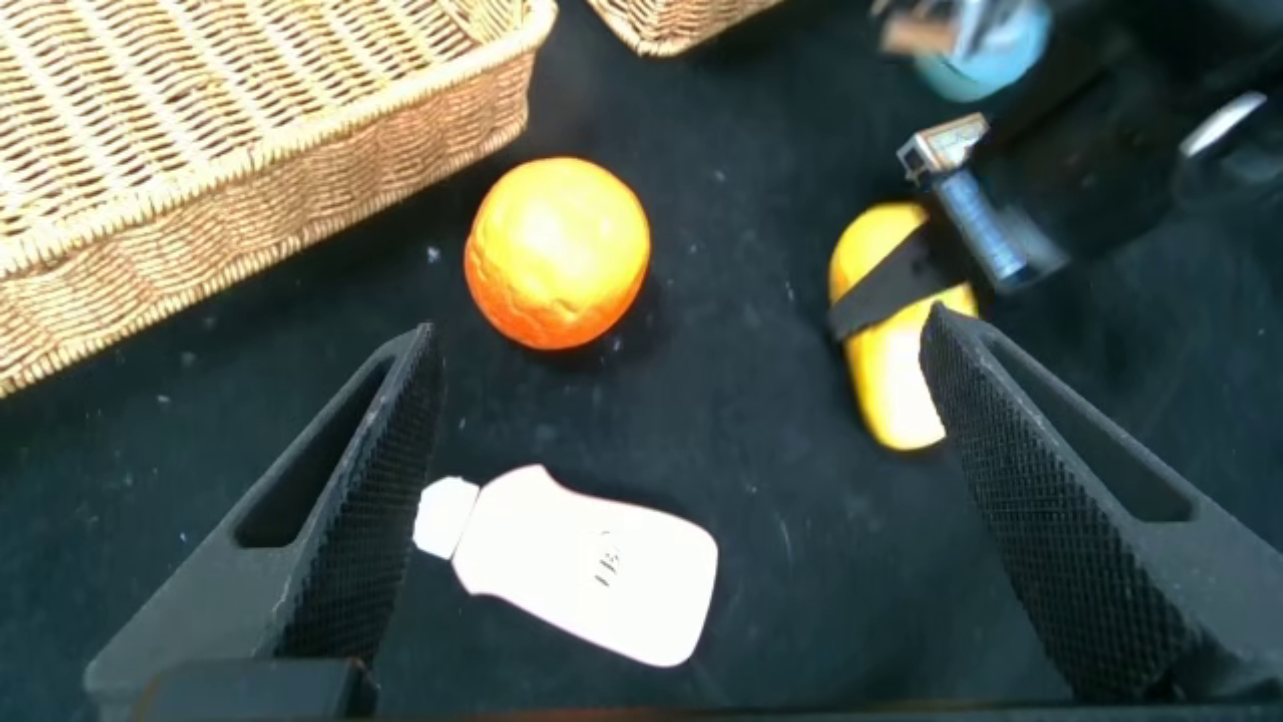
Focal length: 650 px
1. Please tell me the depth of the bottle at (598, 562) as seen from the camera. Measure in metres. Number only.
0.234
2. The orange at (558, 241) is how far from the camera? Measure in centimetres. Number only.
23.2
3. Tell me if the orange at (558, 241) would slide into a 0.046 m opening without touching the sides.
No.
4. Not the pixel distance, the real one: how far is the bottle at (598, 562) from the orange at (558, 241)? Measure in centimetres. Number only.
11.6
